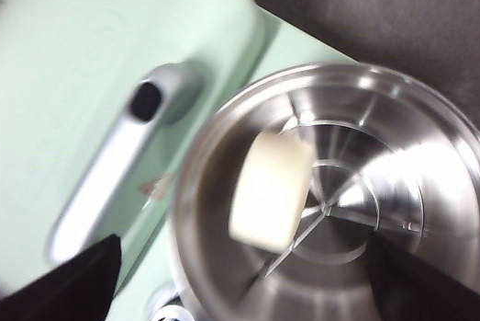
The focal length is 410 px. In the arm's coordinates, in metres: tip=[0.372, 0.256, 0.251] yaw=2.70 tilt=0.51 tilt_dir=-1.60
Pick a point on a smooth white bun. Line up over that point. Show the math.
Smooth white bun: at (271, 189)
Where the gripper would land: (281, 222)
Error right in the image: about -0.005 m
Error up in the image: about 0.017 m
Image right, in the arm's axes = (cos(yaw), sin(yaw)) = (cos(2.70), sin(2.70)) = (-0.904, 0.427)
Image up, in the arm's axes = (-sin(yaw), cos(yaw)) = (-0.427, -0.904)
Move = error right * image right + error up * image up = -0.005 * (-0.904, 0.427) + 0.017 * (-0.427, -0.904) = (-0.003, -0.018) m
Target = tip + move = (0.372, 0.256) + (-0.003, -0.018) = (0.369, 0.238) m
Distance to move = sqrt((-0.003)^2 + (-0.018)^2) = 0.018 m
Lined up before moving (within 0.02 m)? 0.018 < 0.02, so yes
